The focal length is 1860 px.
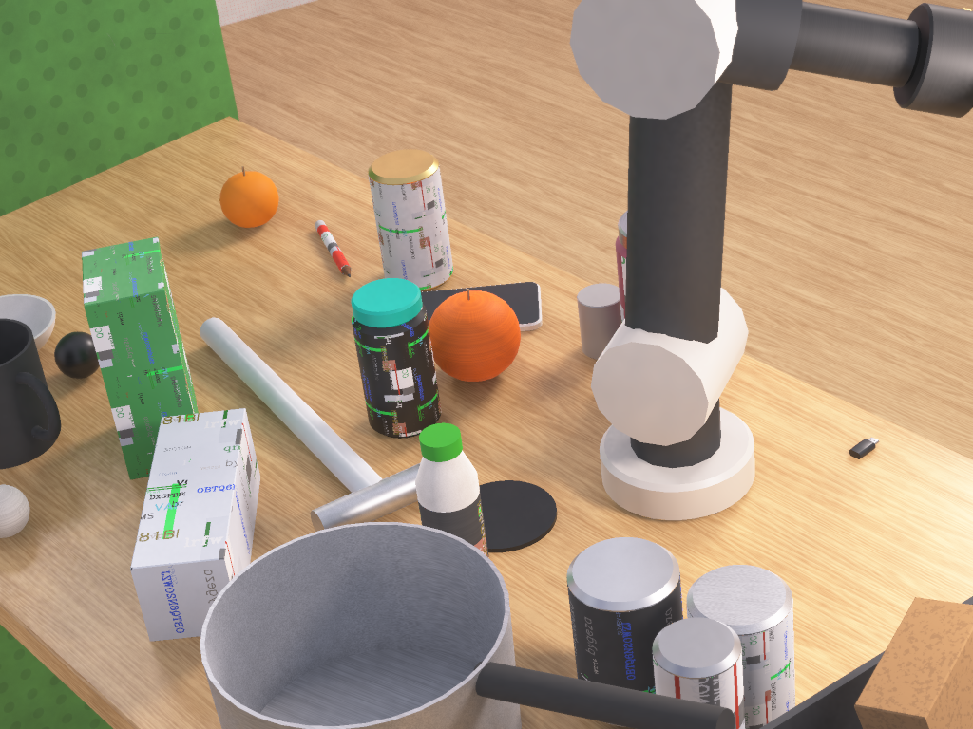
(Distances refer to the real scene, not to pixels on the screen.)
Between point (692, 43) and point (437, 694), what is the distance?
0.493 m

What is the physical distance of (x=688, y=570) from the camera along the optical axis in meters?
1.373

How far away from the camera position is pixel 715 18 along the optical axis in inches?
41.44

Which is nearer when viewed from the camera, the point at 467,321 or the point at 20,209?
the point at 467,321

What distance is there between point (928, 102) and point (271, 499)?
644 mm

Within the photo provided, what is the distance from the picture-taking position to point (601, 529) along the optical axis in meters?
1.424

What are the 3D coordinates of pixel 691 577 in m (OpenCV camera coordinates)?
(0.151, 0.157, 1.365)

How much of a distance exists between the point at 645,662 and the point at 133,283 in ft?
1.755

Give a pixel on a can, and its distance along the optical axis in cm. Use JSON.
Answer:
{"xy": [411, 217], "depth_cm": 170.6}

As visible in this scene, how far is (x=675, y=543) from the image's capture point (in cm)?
140.0

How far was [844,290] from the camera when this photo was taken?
3.104m

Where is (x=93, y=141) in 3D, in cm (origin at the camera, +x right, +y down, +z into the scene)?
(-42.9, -24.3, 202.7)

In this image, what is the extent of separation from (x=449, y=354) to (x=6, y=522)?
38.9cm

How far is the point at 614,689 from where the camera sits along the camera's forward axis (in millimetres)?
1085

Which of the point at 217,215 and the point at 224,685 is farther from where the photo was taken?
the point at 217,215

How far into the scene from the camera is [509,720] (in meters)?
1.196

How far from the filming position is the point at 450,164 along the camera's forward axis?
3654 millimetres

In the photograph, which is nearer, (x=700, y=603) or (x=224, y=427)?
(x=700, y=603)
